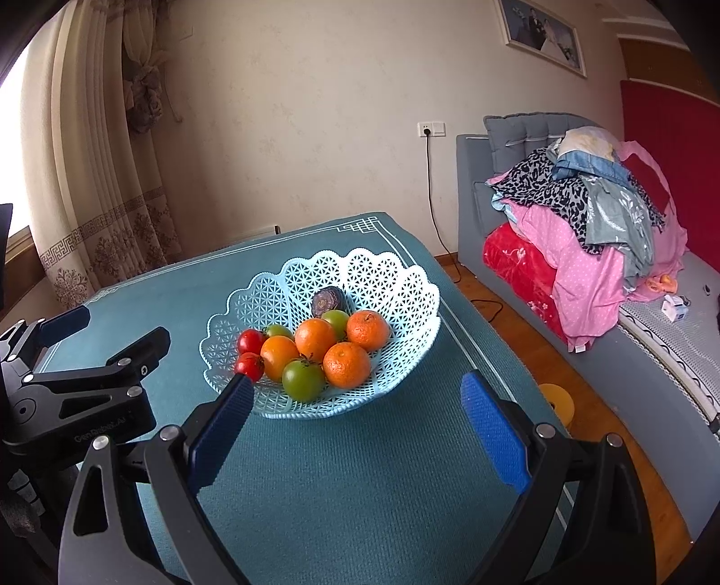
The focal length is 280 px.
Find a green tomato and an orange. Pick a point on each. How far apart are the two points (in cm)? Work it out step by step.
Green tomato: pixel (303, 378), depth ≈ 20.3 cm
Orange: pixel (346, 364), depth ≈ 21.0 cm
Difference in the image plane ≈ 3.4 cm
Depth difference = 21.0 − 20.3 = 0.7 cm
Distance = √(difference in the image plane² + depth difference²) = √(3.4² + 0.7²) = 3.5 cm
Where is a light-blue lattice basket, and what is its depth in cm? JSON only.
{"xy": [378, 283], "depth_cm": 30.2}
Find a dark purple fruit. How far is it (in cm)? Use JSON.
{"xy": [328, 299], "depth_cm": 28.9}
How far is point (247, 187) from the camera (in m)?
1.320
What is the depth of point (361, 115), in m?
1.257
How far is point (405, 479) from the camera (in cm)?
15.5
